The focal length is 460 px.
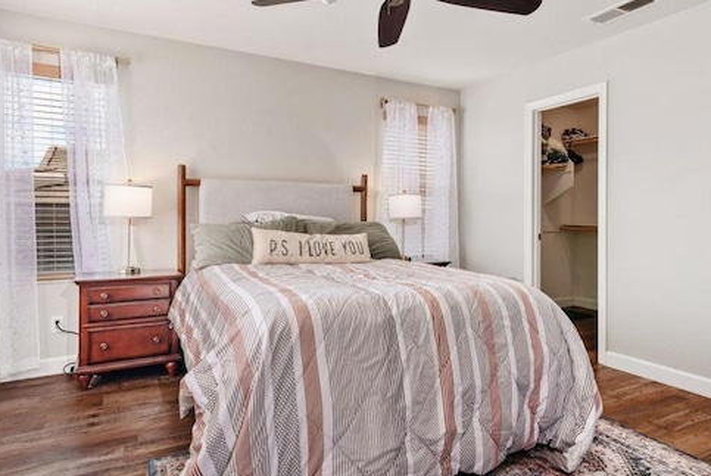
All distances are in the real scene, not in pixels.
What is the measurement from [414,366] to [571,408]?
2.86ft

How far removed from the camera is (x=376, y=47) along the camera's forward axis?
3.77m

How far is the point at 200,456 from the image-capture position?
1.55m

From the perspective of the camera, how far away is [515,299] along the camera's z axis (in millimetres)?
2187

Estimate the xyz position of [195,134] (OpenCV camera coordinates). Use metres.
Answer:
(-1.33, -0.86, 3.74)

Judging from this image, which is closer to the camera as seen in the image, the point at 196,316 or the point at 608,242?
the point at 196,316

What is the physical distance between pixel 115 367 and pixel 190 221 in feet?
4.01

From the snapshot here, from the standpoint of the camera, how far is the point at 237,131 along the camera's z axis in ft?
12.8

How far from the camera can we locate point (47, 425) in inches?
98.6

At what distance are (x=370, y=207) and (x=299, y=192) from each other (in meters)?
0.88

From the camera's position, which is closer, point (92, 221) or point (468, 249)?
point (92, 221)

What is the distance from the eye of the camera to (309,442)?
1655 millimetres

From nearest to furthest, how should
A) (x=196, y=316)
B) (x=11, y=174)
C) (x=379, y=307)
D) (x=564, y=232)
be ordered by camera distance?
1. (x=379, y=307)
2. (x=196, y=316)
3. (x=11, y=174)
4. (x=564, y=232)

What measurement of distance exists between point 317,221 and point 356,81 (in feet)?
5.30

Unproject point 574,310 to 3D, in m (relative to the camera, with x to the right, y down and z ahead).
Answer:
(2.61, 0.85, 5.61)

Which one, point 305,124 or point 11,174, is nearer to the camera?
point 11,174

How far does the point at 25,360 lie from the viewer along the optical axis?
126 inches

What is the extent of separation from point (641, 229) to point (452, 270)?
1658 millimetres

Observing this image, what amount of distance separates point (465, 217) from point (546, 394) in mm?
3102

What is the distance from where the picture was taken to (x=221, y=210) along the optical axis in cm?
371

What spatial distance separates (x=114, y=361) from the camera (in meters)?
3.09

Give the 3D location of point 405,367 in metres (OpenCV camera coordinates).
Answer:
(0.20, 0.50, 1.85)

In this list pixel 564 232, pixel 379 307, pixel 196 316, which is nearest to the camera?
pixel 379 307
